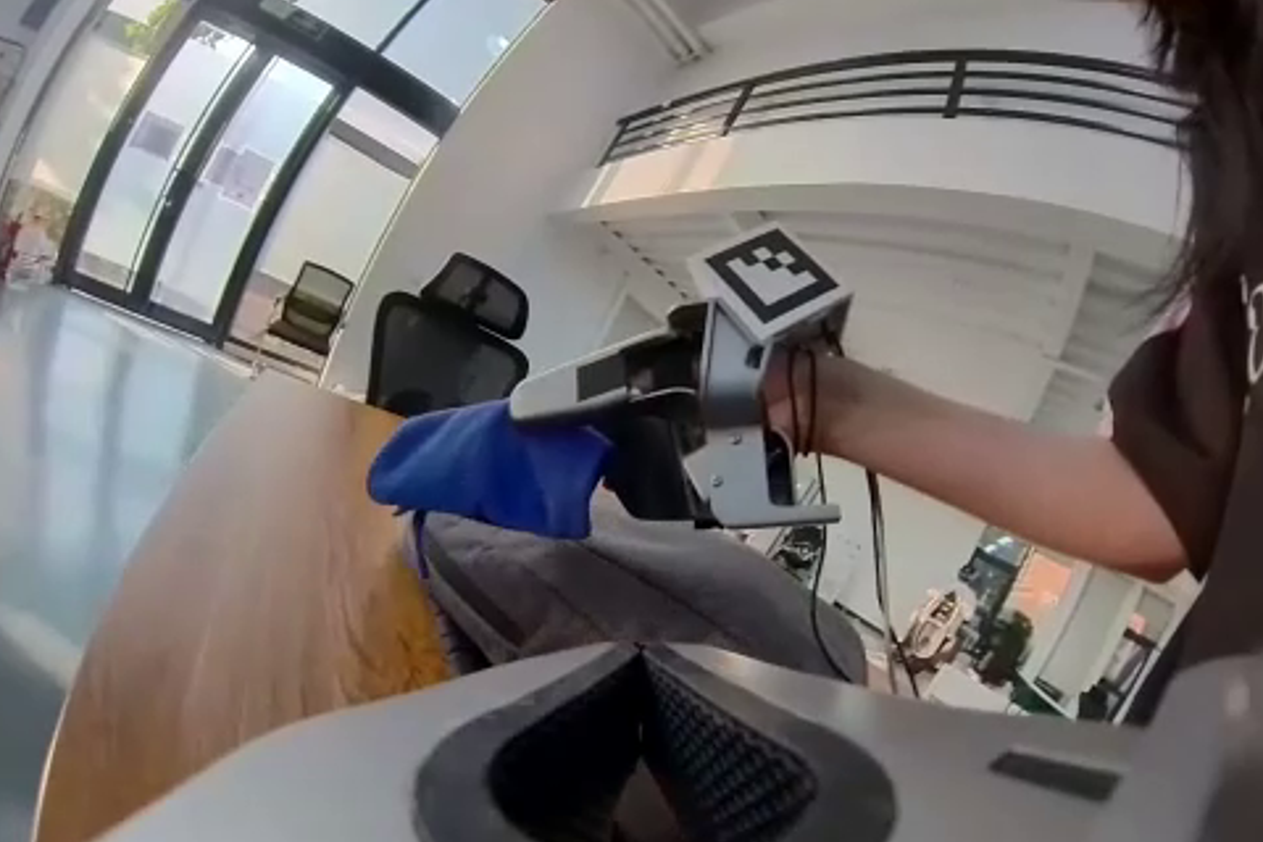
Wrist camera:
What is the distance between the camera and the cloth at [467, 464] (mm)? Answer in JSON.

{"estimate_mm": 220}

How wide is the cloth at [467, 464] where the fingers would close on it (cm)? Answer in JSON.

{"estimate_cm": 7.0}

